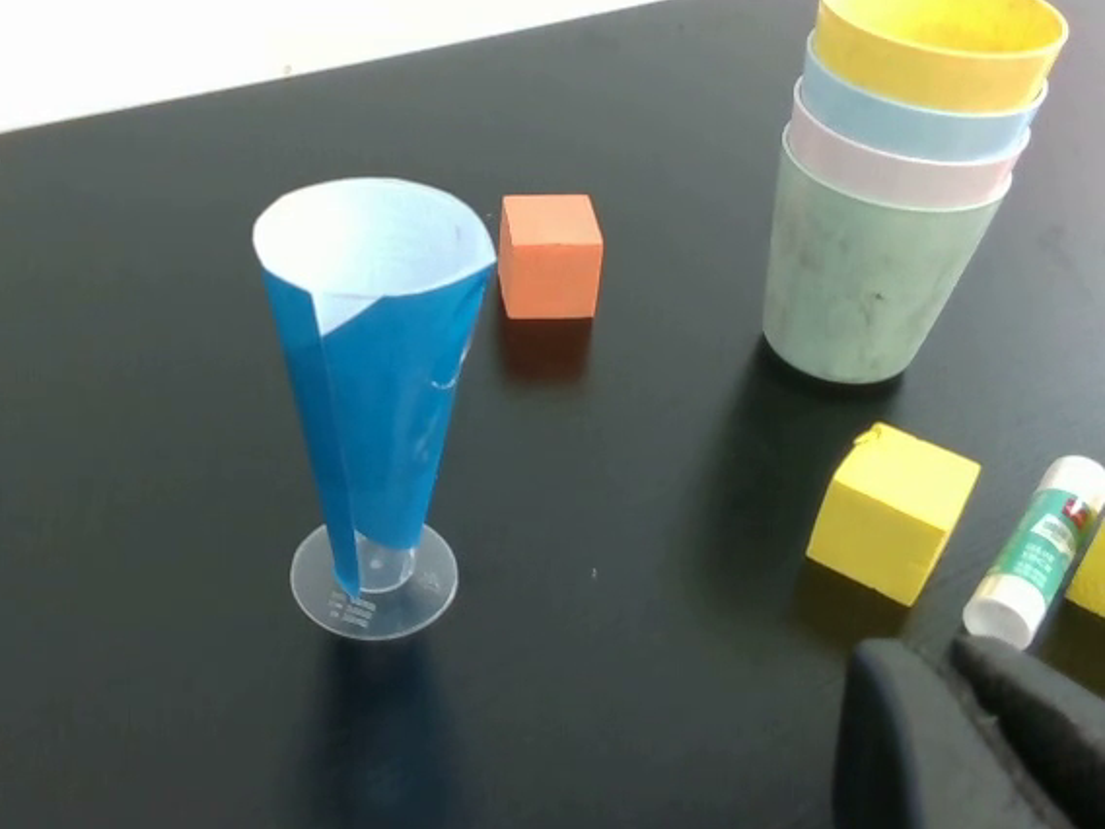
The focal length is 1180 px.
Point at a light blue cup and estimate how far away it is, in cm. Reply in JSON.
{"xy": [891, 125], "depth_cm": 39.1}
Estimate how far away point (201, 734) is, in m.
0.33
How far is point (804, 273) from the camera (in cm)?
44.6
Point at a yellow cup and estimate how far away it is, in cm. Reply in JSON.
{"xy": [998, 57], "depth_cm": 36.8}
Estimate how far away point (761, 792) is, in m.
0.33
